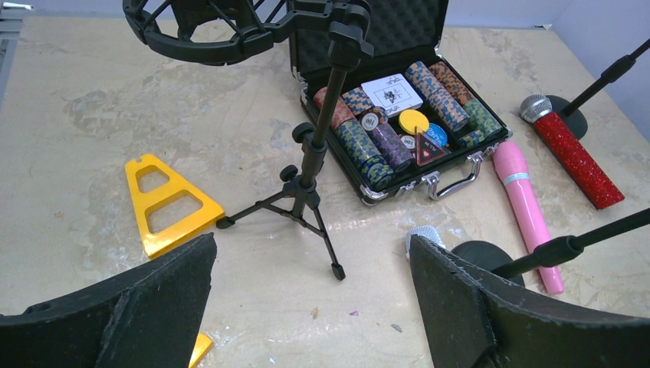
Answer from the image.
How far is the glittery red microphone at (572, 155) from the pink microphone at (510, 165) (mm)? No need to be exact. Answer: 145 millimetres.
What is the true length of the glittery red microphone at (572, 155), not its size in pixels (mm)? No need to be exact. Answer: 226 millimetres.
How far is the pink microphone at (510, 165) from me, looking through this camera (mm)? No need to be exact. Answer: 508 millimetres.
